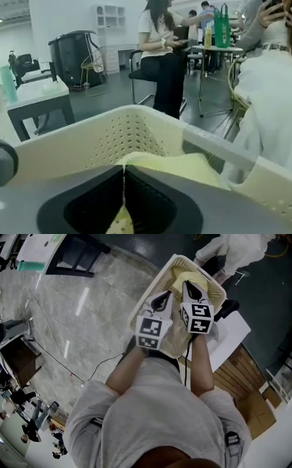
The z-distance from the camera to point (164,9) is 0.9 m.
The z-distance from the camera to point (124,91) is 2.1 m.
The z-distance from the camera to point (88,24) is 2.7 m.
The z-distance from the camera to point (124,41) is 3.6 m.
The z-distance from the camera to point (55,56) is 2.2 m.
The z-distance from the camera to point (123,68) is 3.9 m.
